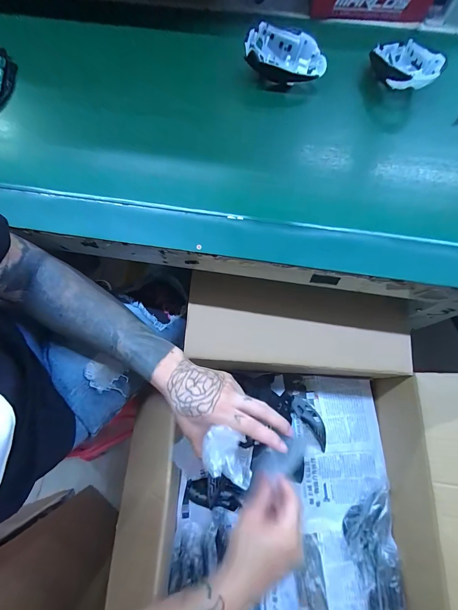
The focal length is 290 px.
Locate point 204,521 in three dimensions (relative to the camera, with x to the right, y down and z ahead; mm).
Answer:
(-39, 355, 468)

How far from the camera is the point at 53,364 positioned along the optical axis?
40.9 centimetres

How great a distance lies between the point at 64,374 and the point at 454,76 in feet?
2.246

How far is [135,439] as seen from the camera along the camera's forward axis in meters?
0.499

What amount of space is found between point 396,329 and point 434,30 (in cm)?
48.9

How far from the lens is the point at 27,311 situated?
0.362m

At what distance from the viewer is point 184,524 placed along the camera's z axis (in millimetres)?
475

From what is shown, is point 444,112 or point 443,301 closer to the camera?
point 443,301

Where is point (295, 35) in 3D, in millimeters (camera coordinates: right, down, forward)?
(91, -368, 391)

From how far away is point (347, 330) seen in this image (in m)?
0.439

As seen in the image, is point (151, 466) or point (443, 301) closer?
point (443, 301)

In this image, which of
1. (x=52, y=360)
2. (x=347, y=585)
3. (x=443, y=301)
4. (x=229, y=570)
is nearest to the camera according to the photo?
(x=229, y=570)

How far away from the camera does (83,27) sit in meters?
0.459

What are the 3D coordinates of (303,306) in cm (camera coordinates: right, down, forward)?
(10.9, 0.2, 42.1)

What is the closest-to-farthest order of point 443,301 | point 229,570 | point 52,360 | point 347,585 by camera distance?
point 229,570 → point 443,301 → point 52,360 → point 347,585

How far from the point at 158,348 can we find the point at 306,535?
410 mm

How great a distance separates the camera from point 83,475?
92.3 centimetres

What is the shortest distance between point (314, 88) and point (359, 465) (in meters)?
0.612

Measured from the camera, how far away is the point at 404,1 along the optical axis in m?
0.460

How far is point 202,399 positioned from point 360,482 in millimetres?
360

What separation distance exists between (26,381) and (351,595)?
0.592 meters

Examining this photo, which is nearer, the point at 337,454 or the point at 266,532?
the point at 266,532

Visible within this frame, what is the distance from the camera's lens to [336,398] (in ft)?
1.775
